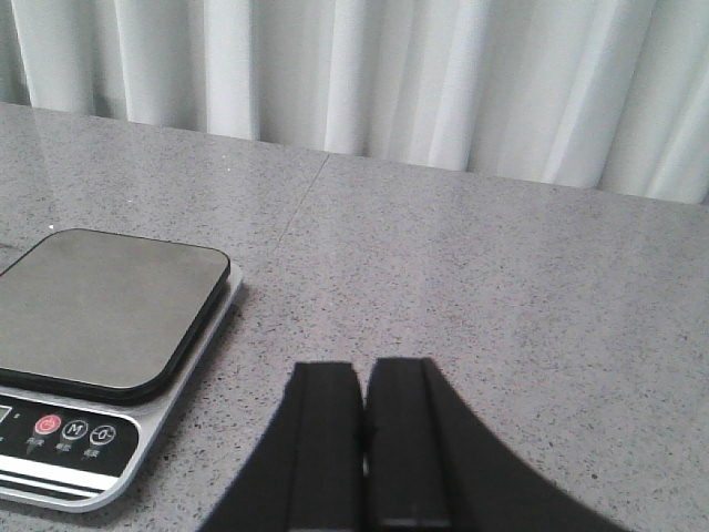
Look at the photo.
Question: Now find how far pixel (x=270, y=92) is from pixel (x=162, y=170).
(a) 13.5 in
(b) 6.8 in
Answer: (b)

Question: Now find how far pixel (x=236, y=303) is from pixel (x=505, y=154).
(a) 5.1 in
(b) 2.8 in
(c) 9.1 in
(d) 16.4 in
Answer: (d)

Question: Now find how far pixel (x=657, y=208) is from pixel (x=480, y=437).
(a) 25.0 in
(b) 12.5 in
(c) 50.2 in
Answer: (a)

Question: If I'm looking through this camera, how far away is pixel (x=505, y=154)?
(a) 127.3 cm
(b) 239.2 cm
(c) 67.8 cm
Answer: (c)

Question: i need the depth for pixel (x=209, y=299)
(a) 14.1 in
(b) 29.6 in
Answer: (a)

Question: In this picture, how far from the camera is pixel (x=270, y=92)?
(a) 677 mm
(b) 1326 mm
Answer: (a)

